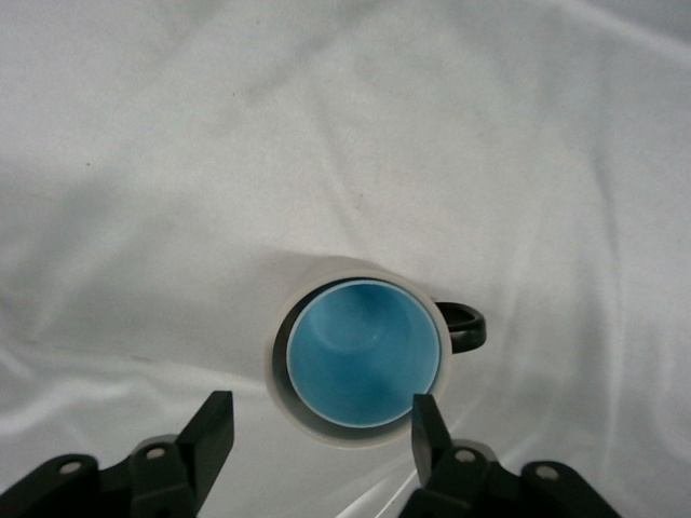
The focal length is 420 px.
* **the spot at column 51, row 314 depth (from camera):** 27 cm.
* **farther of the spot at column 660, row 282 and the spot at column 70, row 32:** The spot at column 660, row 282.
* **direct distance the black handle located at column 466, row 324–the spot at column 436, row 96:** 15 cm.
* **the black handle located at column 466, row 324 range from camera:** 26 cm.
* **depth of the spot at column 233, row 480:** 30 cm.
* **the spot at column 391, row 96 z-depth:** 28 cm.
* **range to the spot at column 436, row 96:** 28 cm.
